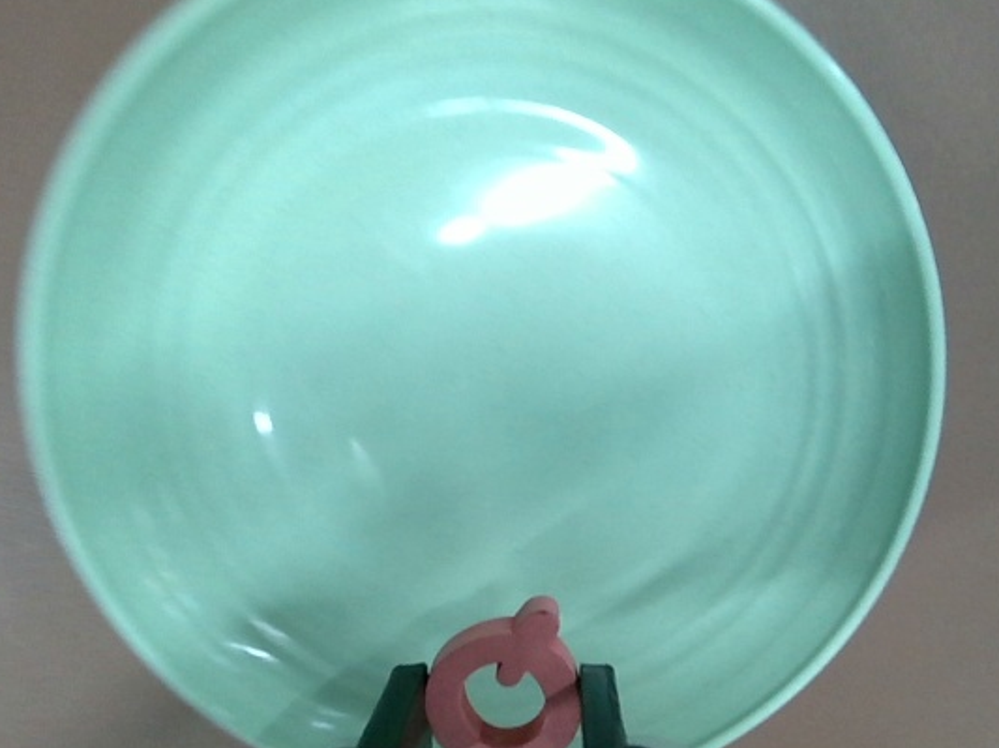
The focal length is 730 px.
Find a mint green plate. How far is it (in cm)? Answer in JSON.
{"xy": [490, 362], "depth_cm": 17.6}
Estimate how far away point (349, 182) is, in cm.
16.4
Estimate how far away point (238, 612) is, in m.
0.181
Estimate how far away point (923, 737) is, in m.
0.210
